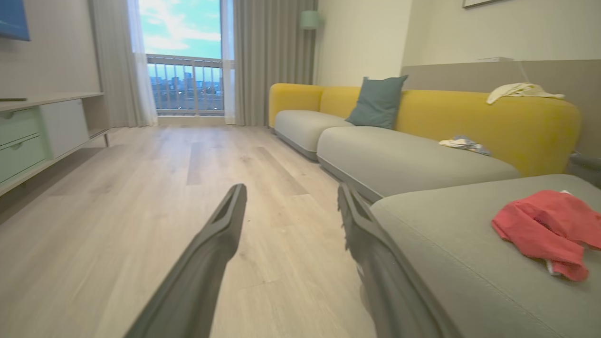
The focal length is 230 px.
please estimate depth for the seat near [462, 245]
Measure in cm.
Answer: approx. 46.1 centimetres
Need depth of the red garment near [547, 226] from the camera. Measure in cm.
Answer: approx. 41.9 centimetres
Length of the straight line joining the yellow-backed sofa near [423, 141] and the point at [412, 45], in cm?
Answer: approx. 137.3 centimetres
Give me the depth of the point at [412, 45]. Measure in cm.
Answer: approx. 221.1 centimetres
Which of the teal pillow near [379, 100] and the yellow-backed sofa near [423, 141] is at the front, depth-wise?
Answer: the yellow-backed sofa
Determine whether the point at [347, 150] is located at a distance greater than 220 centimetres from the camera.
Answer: no
